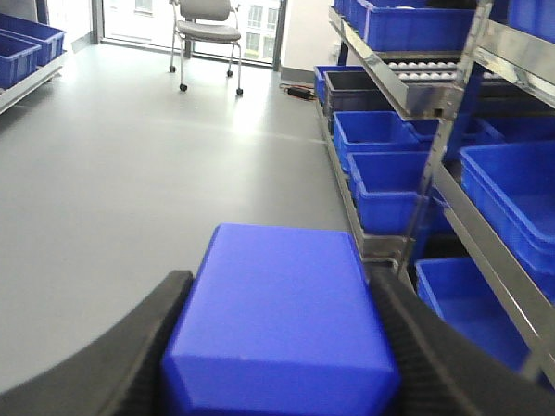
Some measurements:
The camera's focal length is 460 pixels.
Determine whether the point at 320,20 is located at a distance greater than 2 m from the camera.
A: Yes B: No
Answer: A
Estimate depth: the point at 46,95.
A: 2.94 m B: 1.65 m
Answer: A
Depth-wise, which is further back, the point at 287,362 or the point at 81,237?
A: the point at 81,237 B: the point at 287,362
Answer: A
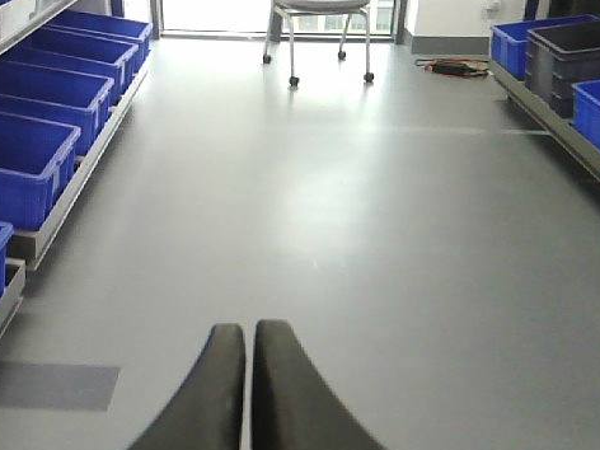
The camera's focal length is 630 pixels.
Determine whether the point at 436,43 is located at a distance greater than 7 m from the camera.
A: No B: Yes
Answer: A
Estimate depth: the point at 219,106.
A: 3.08 m B: 4.80 m
Answer: A
Depth-wise, which is further back, the point at 481,340 or the point at 192,399?
A: the point at 481,340 B: the point at 192,399
Answer: A
